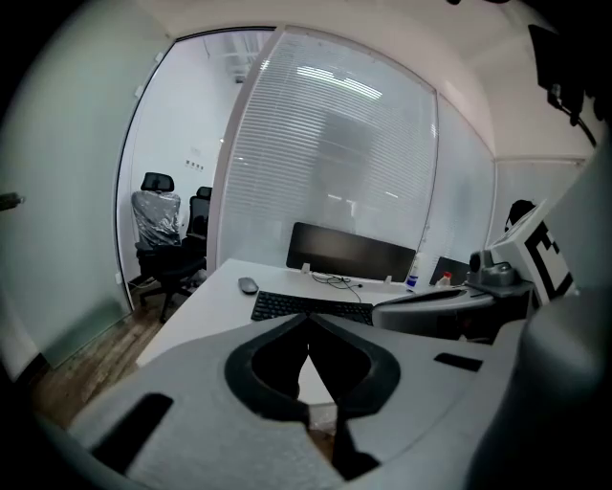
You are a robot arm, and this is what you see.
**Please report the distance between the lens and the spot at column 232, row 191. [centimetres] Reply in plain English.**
It's 65.9 cm away.

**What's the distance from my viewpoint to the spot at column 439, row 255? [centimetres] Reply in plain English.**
87.9 cm, roughly.

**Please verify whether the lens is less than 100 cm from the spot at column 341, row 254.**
yes

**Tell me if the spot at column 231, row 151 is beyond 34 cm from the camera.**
yes

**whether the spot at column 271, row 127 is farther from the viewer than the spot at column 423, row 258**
no

